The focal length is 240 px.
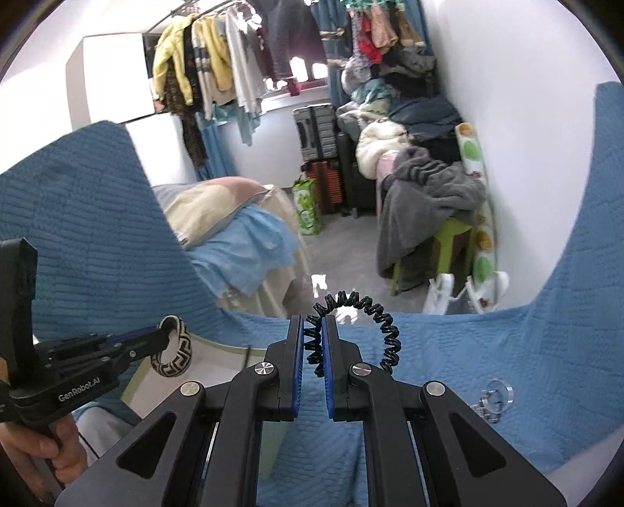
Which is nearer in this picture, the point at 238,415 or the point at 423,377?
the point at 238,415

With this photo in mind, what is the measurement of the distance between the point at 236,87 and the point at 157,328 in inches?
52.30

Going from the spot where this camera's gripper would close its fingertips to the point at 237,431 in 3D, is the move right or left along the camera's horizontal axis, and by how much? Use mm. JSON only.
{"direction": "left", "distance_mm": 20}

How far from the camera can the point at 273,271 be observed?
0.881m

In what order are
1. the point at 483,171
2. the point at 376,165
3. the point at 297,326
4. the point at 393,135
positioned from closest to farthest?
the point at 297,326
the point at 483,171
the point at 393,135
the point at 376,165

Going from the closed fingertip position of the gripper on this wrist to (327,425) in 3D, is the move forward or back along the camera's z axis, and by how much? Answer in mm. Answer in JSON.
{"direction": "forward", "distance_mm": 160}

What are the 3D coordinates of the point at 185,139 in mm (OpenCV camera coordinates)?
(-907, -893, 1425)

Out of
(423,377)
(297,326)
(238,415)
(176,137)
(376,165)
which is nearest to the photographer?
(238,415)

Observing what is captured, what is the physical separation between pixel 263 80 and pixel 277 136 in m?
0.906

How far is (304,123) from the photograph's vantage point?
1.421m

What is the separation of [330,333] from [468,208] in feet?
2.257

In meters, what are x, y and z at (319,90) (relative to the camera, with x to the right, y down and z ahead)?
(0.089, -1.459, 1.681)

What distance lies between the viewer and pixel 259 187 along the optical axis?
29.56 inches

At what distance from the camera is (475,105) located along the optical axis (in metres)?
0.662

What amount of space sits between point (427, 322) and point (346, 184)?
130.6cm

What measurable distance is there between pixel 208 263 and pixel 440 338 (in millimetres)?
520

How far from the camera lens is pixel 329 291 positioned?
115.0cm

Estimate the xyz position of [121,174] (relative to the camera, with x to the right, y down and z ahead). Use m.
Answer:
(-0.333, -0.152, 0.306)

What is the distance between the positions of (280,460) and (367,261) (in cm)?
111.9

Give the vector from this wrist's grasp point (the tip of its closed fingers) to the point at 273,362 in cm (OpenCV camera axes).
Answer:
(-1.4, 0.2, -4.6)

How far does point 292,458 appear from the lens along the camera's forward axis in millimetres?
251

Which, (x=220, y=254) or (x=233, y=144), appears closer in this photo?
(x=220, y=254)

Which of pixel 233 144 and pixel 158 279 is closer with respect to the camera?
pixel 158 279

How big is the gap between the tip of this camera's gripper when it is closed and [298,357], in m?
0.043

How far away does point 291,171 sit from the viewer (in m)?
2.276

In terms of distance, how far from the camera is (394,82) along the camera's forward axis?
42.77 inches

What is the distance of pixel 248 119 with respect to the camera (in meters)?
1.550
